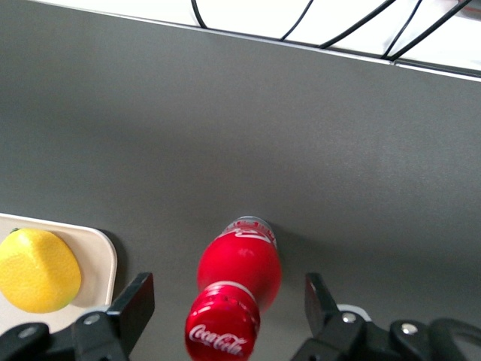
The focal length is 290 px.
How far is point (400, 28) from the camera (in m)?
0.283
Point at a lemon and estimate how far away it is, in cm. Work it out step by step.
Location: (40, 278)
Endpoints: (40, 229), (40, 312)
Size in pixels = 312 - 229 = 83 px
Real size ≈ 7.3 cm
Distance = focal length * real size / size in pixels = 290 * 7.3 / 83 = 25.5 cm
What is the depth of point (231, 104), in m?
0.288
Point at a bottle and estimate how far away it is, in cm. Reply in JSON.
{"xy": [239, 272], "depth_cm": 14.6}
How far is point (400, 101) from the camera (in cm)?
28.0
